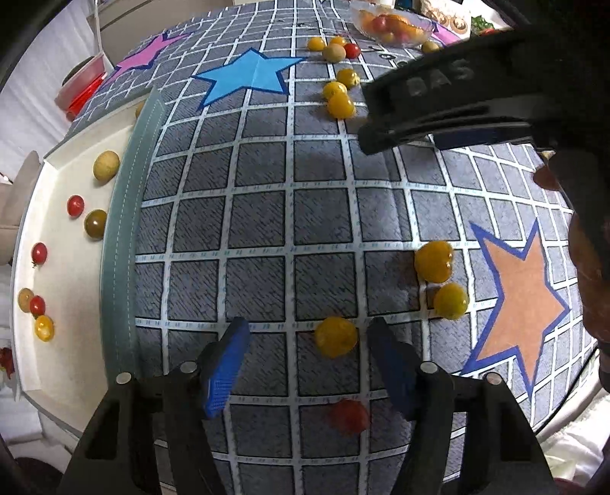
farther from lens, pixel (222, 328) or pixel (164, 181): pixel (164, 181)
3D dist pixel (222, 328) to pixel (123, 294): 6.9 centimetres
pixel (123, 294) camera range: 11.2 centimetres
